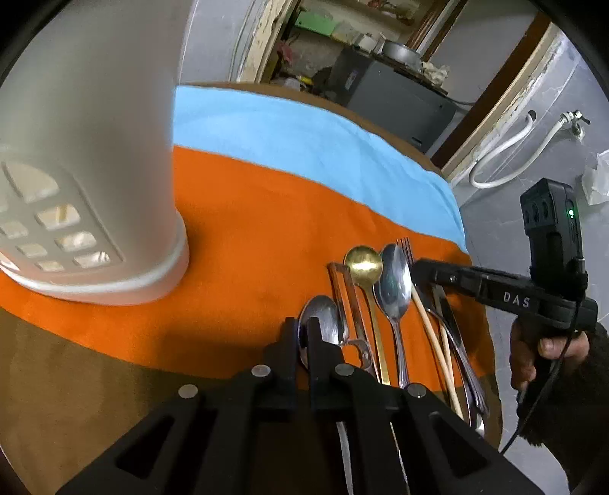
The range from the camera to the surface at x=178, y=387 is 0.087 meters.
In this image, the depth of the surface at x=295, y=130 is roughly 0.208 meters.
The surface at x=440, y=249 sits 0.218 meters from the camera.
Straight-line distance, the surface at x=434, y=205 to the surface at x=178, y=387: 0.315 meters.
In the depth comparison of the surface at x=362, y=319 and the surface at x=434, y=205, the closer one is the surface at x=362, y=319.
